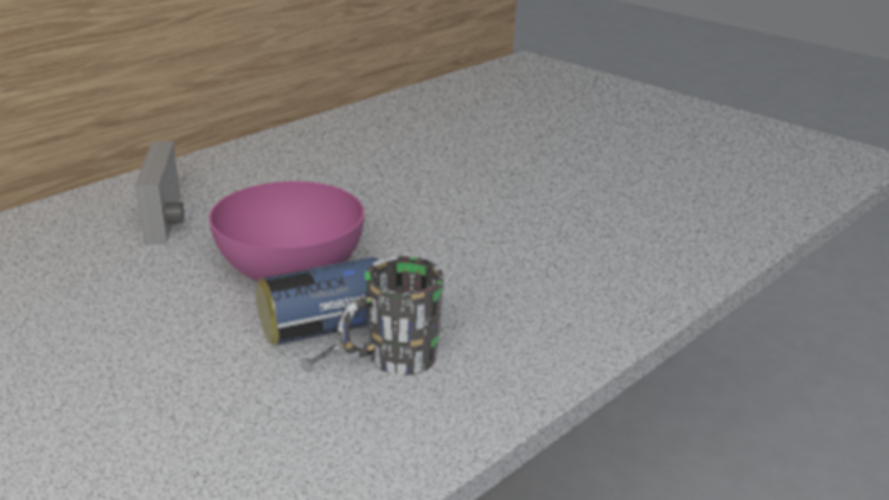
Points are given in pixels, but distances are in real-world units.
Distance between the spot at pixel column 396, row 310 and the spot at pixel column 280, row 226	28.8 centimetres
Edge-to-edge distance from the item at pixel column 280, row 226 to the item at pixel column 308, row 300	1.2 centimetres
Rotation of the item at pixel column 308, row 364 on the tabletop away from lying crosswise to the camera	54°
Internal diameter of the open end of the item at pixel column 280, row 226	15.7 centimetres
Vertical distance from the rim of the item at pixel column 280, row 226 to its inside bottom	7.1 centimetres
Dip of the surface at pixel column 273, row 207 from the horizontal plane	69°
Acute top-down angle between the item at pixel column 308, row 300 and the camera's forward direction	65°
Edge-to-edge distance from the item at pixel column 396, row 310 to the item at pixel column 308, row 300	0.6 centimetres
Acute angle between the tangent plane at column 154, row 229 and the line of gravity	0°
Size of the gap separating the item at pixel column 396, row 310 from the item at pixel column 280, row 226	8.4 centimetres
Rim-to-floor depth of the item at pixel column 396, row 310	8.6 centimetres
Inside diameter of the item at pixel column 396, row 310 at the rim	6.1 centimetres
